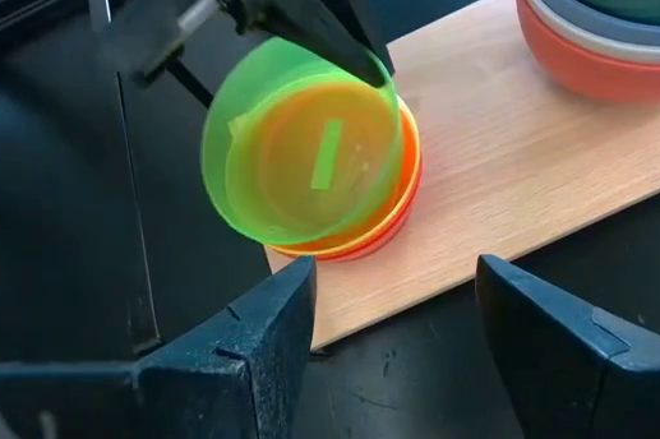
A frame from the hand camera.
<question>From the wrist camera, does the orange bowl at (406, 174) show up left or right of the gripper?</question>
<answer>right</answer>
